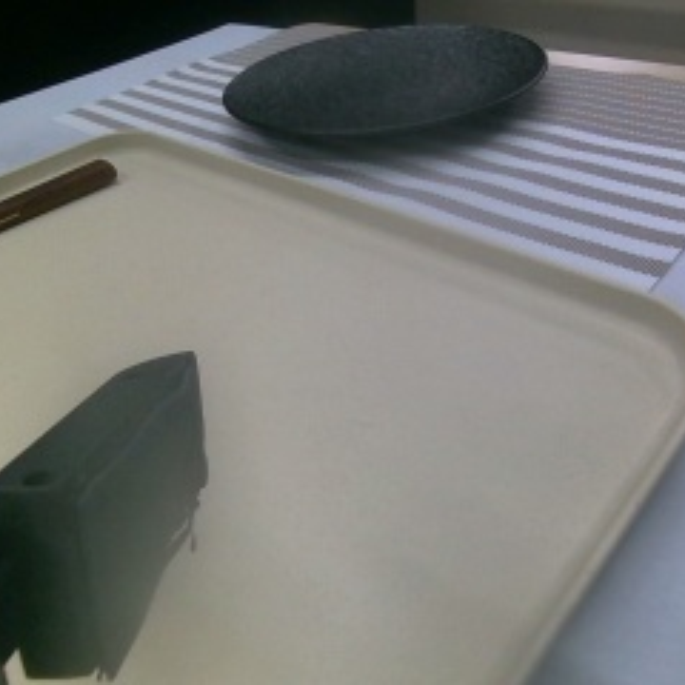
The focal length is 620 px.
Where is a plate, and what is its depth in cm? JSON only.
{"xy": [378, 81], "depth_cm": 42.9}
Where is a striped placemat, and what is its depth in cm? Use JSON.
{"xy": [586, 178], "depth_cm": 30.5}
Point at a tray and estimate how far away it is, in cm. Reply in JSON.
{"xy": [455, 392], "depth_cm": 19.9}
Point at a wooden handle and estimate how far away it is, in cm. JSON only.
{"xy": [84, 178], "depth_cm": 34.4}
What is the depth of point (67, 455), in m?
0.067
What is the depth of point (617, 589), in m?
0.147
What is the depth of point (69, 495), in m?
0.061
